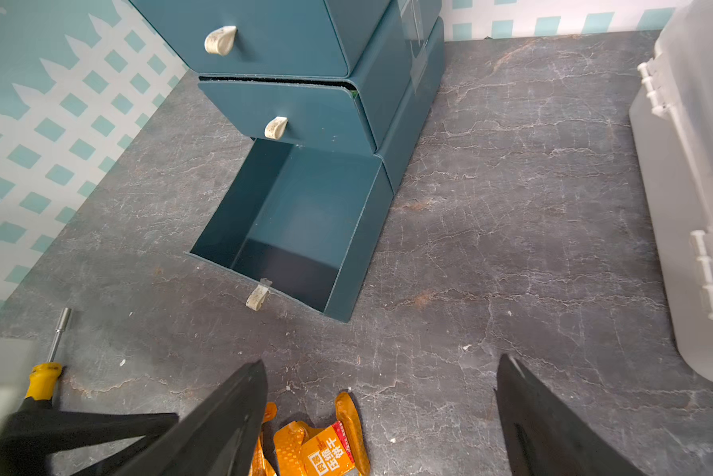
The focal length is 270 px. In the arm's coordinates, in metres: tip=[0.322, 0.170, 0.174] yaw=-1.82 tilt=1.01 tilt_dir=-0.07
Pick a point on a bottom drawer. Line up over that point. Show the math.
Bottom drawer: at (293, 228)
Going straight down, the gripper lands at: (429, 394)
Gap right in the image ≈ -0.158 m
Gap up in the image ≈ 0.174 m
Image right, in the arm's axes = (cos(yaw), sin(yaw)) = (cos(-1.82), sin(-1.82)) = (-0.247, -0.969)
Image up, in the arm's axes = (-sin(yaw), cos(yaw)) = (0.969, -0.247)
Move = gap right × image right + gap up × image up = -0.158 × (-0.247, -0.969) + 0.174 × (0.969, -0.247) = (0.208, 0.110) m
Target = tip + move = (0.322, 0.170) + (0.208, 0.110) = (0.530, 0.280) m
Length of the move = √(0.208² + 0.110²) = 0.235 m
Lined up before the move (within 0.02 m)? 0.235 ≥ 0.02, so no
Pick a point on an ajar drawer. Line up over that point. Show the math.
Ajar drawer: at (322, 110)
Going straight down, the gripper lands at: (429, 394)
Gap right in the image ≈ -0.060 m
Gap up in the image ≈ 0.198 m
Image right, in the arm's axes = (cos(yaw), sin(yaw)) = (cos(-1.82), sin(-1.82)) = (-0.247, -0.969)
Image up, in the arm's axes = (-sin(yaw), cos(yaw)) = (0.969, -0.247)
Move = gap right × image right + gap up × image up = -0.060 × (-0.247, -0.969) + 0.198 × (0.969, -0.247) = (0.207, 0.009) m
Target = tip + move = (0.322, 0.170) + (0.207, 0.009) = (0.529, 0.179) m
Length of the move = √(0.207² + 0.009²) = 0.207 m
Lined up before the move (within 0.02 m)? 0.207 ≥ 0.02, so no
